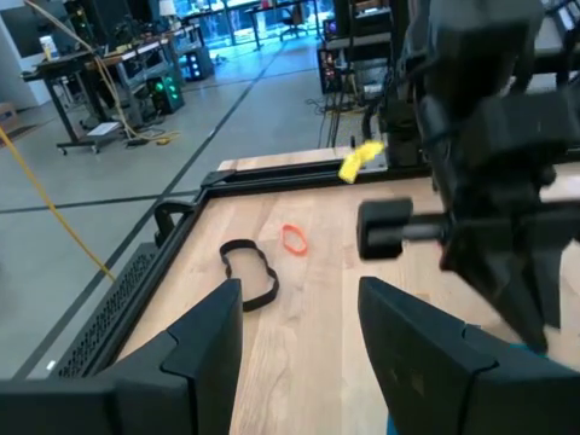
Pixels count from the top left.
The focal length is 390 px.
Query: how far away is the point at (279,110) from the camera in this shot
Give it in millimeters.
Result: Its depth is about 4004 millimeters.
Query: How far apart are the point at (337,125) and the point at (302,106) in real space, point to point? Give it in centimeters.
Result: Close to 101.9 centimeters.
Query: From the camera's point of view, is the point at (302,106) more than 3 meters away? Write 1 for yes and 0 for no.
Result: 1
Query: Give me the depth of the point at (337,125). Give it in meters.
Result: I'd estimate 3.070 meters.
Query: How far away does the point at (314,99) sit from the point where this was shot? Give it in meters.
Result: Roughly 4.109 meters.
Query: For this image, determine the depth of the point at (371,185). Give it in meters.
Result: It's 0.659 meters away.
